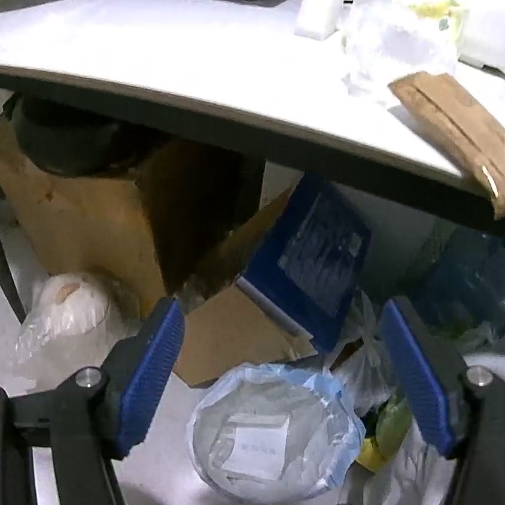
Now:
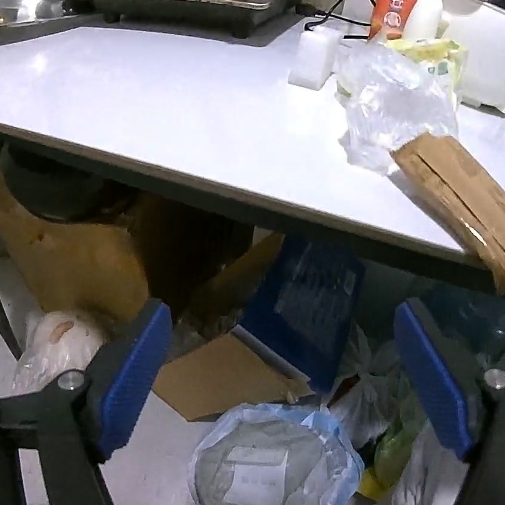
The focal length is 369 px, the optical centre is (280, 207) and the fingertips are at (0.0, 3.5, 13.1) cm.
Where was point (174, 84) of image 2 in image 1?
[185, 34]
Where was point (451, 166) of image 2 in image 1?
[447, 96]
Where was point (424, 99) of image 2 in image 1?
[422, 42]
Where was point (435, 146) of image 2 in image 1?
[432, 81]
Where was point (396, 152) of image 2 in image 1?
[394, 84]
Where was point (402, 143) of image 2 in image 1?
[400, 76]
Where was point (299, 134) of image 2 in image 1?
[303, 72]
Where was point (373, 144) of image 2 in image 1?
[371, 79]
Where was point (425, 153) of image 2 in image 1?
[422, 85]
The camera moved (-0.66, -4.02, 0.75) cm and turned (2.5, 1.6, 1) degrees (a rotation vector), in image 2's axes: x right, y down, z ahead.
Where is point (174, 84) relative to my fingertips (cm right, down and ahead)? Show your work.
In image 1: (185, 34)
Lens distortion: too large to triangulate
Depth ≈ 32.7 cm
Right of the camera ≈ -10.1 cm
Down from the camera ≈ -11.7 cm
From the fingertips = (right, down, depth) - fingertips = (-10.1, -11.7, 32.7) - (0.0, 3.5, 13.1) = (-10.1, -15.2, 19.6) cm
Would the fingertips close on that exact spot? no
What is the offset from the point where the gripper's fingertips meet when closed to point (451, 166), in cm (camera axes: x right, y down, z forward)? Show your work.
In image 1: (447, 96)
Lens distortion: too large to triangulate
Depth ≈ 22.9 cm
Right of the camera ≈ 11.5 cm
Down from the camera ≈ -2.8 cm
From the fingertips = (right, down, depth) - fingertips = (11.5, -2.8, 22.9) - (0.0, 3.5, 13.1) = (11.5, -6.3, 9.8) cm
Would the fingertips close on that exact spot? no
